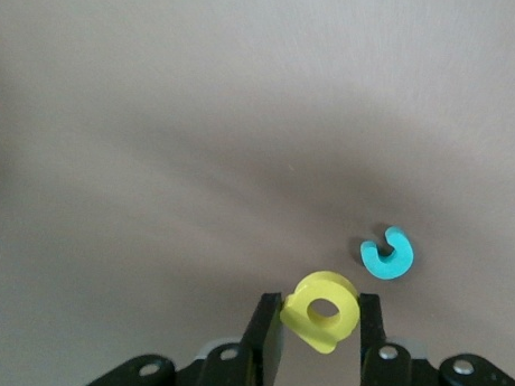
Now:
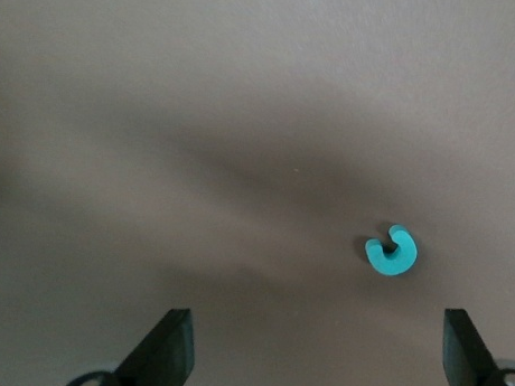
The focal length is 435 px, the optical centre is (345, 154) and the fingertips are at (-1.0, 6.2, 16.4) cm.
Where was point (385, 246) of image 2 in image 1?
[381, 249]
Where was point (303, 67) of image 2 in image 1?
[300, 62]
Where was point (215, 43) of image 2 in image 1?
[212, 37]
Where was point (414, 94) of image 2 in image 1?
[414, 91]
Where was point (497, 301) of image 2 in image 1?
[498, 311]
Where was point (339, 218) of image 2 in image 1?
[333, 217]
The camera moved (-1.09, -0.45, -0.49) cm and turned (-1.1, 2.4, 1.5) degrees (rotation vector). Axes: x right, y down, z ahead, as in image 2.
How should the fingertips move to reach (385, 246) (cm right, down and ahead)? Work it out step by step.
In image 1: (381, 249)
Lens distortion: small
With the camera's turn undone = (381, 249) rotated by (1.1, -2.4, -1.5) degrees = (365, 239)
Shift in x = 365 - 385 = -20 px
Pixels from centre = 365 - 345 = 20 px
Depth = (focal length * move right - pixels from centre * move ahead) / shift = (435 * (-1.09) - 20 * (-0.49)) / (-20) = (-474.15 - (-9.8)) / (-20) = -464.35 / (-20) = 23.2 cm
Right of the camera = (x - centre x) * depth / focal length = (385 - 345) * 23.2 / 435 = 2.1 cm
Down from the camera = (y - centre y) * depth / focal length = (246 - 154) * 23.2 / 435 = 4.9 cm
From the fingertips = (right, down, depth) - fingertips = (2.1, 4.9, 23.2) - (-1.0, 6.2, 16.4) = (3.1, -1.3, 6.8) cm
Between the fingers? no
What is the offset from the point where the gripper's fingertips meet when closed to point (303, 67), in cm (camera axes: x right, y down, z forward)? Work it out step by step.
In image 1: (300, 62)
Lens distortion: small
With the camera's turn undone = (300, 62) rotated by (1.1, -2.4, -1.5) degrees = (279, 54)
Shift in x = 279 - 303 = -24 px
Pixels from centre = 279 - 345 = -66 px
Depth = (focal length * move right - pixels from centre * move ahead) / shift = (435 * (-1.09) - (-66) * (-0.49)) / (-24) = (-474.15 - 32.34) / (-24) = -506.49 / (-24) = 21.1 cm
Right of the camera = (x - centre x) * depth / focal length = (303 - 345) * 21.1 / 435 = -2.0 cm
Down from the camera = (y - centre y) * depth / focal length = (67 - 154) * 21.1 / 435 = -4.2 cm
From the fingertips = (right, down, depth) - fingertips = (-2.0, -4.2, 21.1) - (-1.0, 6.2, 16.4) = (-1.0, -10.4, 4.7) cm
Between the fingers? no
